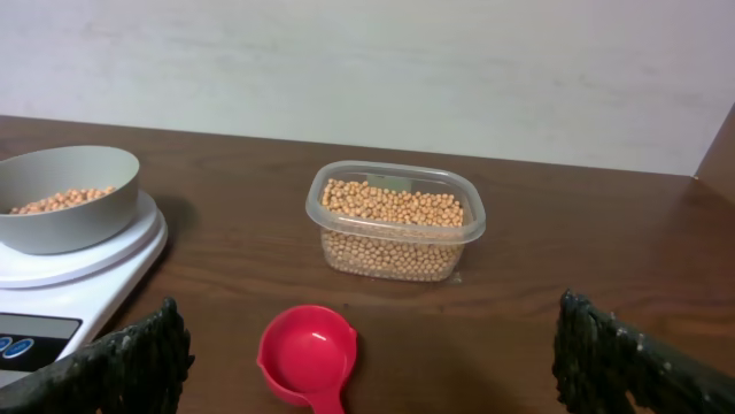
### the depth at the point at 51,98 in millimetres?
584 millimeters

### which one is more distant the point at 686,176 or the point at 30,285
the point at 686,176

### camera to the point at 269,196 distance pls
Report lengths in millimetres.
462 millimeters

